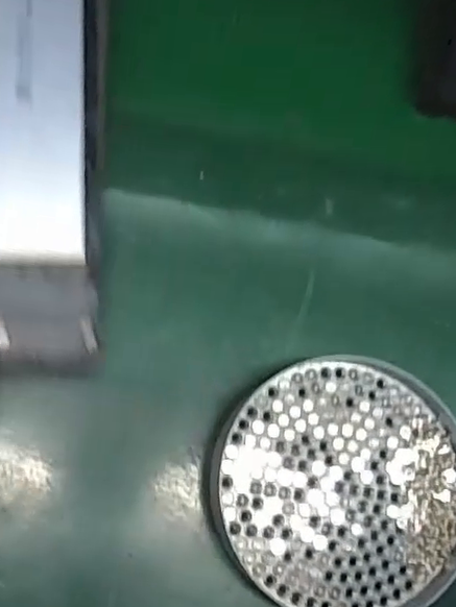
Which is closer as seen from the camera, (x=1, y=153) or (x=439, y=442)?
(x=1, y=153)

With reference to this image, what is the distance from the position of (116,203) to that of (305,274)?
96 mm

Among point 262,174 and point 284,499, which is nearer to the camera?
point 284,499

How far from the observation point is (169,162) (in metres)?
0.302

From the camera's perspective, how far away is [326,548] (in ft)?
0.893

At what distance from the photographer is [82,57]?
28.2cm

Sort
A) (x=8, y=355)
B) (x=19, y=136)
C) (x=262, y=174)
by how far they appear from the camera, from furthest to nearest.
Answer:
(x=262, y=174), (x=19, y=136), (x=8, y=355)

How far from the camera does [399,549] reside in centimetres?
28.0

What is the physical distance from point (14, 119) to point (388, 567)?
0.255 meters

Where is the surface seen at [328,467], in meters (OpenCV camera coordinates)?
(0.044, 0.074, 0.282)

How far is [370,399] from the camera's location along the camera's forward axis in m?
0.295

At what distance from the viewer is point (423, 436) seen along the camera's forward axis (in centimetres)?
29.5

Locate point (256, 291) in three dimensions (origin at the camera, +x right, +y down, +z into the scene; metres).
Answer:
(0.012, -0.005, 0.299)

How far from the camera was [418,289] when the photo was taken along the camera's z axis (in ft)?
1.083

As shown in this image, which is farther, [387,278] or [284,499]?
[387,278]

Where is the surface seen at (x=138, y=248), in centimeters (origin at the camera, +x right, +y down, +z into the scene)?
(-4.2, -2.4, 28.5)

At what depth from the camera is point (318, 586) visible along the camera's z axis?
0.877 ft

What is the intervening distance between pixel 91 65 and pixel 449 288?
0.202m

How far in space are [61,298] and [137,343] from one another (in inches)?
1.80

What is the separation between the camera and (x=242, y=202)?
0.311 meters

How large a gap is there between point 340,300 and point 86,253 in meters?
0.129

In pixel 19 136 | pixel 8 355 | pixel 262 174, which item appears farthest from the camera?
pixel 262 174

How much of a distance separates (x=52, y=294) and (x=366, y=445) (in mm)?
155
